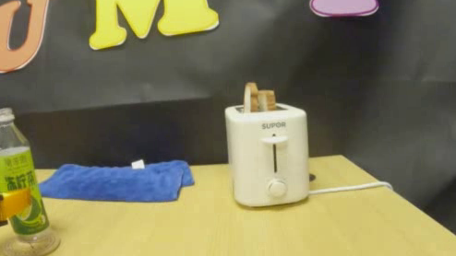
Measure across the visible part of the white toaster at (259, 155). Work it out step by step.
Actual size ≈ 12.6 cm
Edge pixels: (229, 157), (307, 153)
Size in the image = √((307 − 229)² + (157 − 153)²) = 78 px
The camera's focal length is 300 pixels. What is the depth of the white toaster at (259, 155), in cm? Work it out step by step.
Distance = focal length × actual size ÷ size in the image = 300 × 12.6 ÷ 78 = 48.5 cm
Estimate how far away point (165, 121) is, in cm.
74.6
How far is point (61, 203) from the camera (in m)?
0.563
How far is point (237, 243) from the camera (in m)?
0.376
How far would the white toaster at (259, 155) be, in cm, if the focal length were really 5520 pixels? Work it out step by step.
Distance = focal length × actual size ÷ size in the image = 5520 × 12.6 ÷ 78 = 891.7 cm
